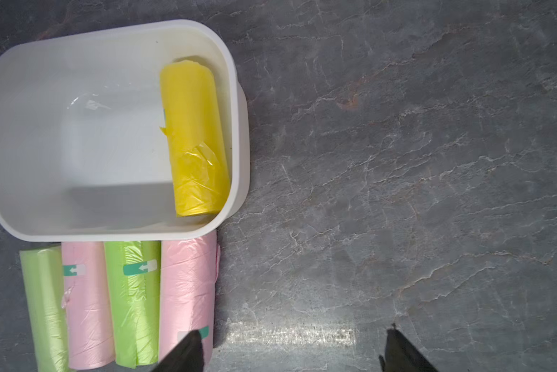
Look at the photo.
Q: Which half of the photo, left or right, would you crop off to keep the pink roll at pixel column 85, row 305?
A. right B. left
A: A
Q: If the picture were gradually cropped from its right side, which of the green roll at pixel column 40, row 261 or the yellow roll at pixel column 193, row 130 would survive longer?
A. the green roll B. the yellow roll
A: A
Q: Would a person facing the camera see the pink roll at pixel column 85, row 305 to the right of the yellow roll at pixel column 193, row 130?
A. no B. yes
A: B
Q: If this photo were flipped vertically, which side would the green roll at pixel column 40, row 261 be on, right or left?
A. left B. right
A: A
